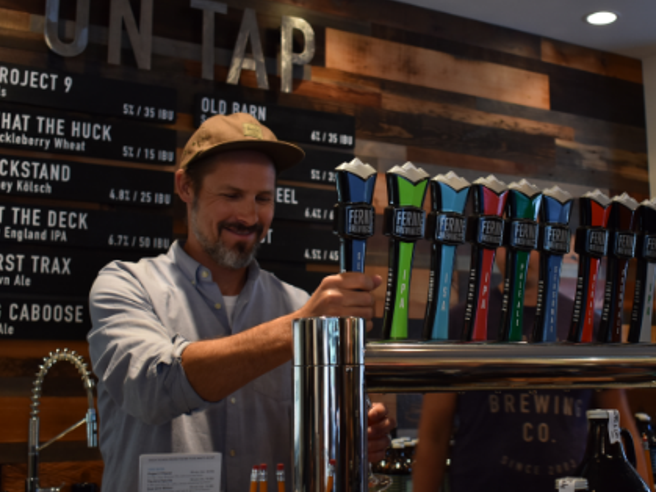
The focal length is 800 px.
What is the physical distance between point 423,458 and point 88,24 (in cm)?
195

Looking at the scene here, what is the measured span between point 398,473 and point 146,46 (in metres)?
1.81

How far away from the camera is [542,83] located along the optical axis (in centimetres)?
398

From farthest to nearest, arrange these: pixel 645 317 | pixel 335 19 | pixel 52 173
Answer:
pixel 335 19, pixel 52 173, pixel 645 317

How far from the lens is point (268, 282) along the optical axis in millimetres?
2265

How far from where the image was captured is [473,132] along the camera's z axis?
12.3 ft

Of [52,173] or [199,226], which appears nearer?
[199,226]

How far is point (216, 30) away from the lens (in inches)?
127

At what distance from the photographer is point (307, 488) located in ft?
2.47

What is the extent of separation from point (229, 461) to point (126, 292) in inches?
18.7

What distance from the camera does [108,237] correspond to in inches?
114

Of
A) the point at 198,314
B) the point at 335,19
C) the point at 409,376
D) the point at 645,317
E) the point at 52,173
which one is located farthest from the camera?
the point at 335,19

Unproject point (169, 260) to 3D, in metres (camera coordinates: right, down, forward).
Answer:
(-0.42, 0.04, 2.18)

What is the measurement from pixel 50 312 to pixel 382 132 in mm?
1574

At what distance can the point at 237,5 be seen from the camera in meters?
3.27

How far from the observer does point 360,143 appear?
3.48m

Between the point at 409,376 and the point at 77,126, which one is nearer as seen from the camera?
the point at 409,376

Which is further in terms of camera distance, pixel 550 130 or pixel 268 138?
pixel 550 130

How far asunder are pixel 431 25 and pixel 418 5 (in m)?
0.11

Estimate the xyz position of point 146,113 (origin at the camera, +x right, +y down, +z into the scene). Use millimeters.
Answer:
(-667, -488, 3015)

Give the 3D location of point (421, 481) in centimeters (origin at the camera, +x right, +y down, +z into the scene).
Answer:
(25, 62, 208)

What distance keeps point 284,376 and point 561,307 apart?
79 centimetres

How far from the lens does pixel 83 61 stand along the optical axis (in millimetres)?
2949
